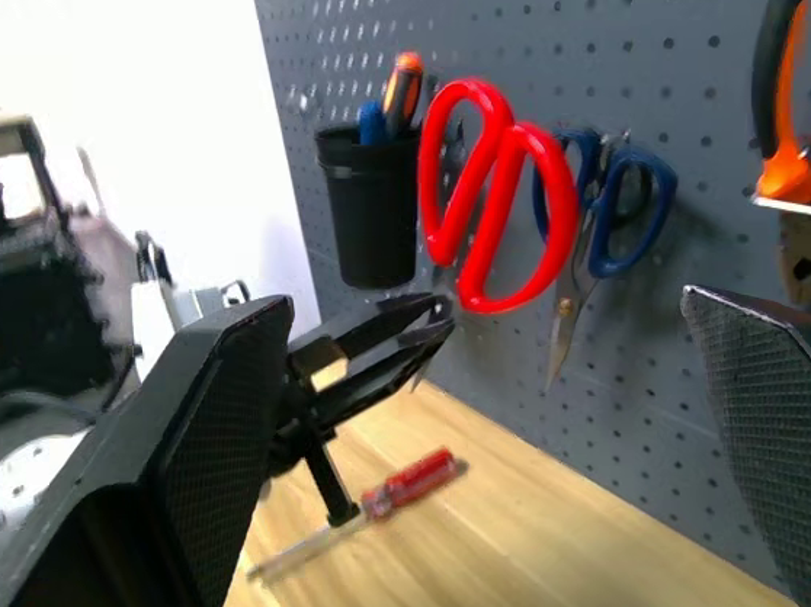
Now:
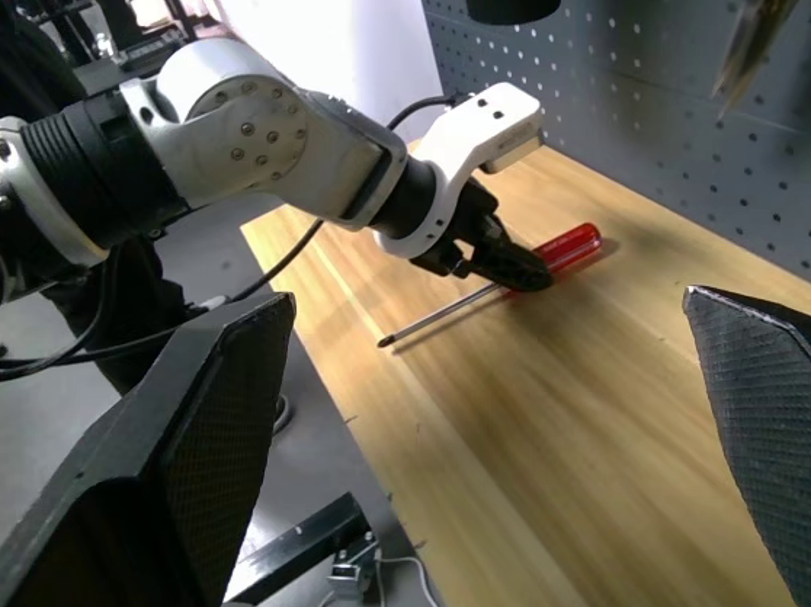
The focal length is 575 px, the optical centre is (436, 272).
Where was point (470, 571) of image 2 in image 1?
out of view
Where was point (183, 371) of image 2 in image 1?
on the gripper
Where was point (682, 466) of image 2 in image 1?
out of view
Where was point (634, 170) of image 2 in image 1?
[482, 398]
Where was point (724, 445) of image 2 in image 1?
on the gripper
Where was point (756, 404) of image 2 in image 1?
on the gripper
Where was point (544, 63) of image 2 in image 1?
hidden
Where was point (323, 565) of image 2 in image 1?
out of view
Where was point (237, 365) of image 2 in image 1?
on the gripper
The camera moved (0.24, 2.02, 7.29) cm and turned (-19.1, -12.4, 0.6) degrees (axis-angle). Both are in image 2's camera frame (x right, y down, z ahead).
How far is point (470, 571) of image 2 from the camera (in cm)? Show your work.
Same point in image 1: out of view, so can't triangulate
Depth by eye: about 28.8 cm
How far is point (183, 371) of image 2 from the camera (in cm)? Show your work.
Same point in image 1: it moves with the camera, so can't triangulate
Depth by eye: about 6.8 cm
